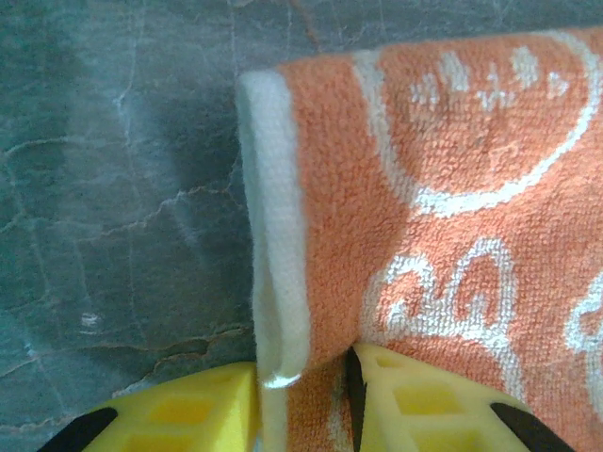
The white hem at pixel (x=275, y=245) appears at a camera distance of 70 mm.
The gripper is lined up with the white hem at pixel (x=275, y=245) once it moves 5 mm left and 38 mm up.
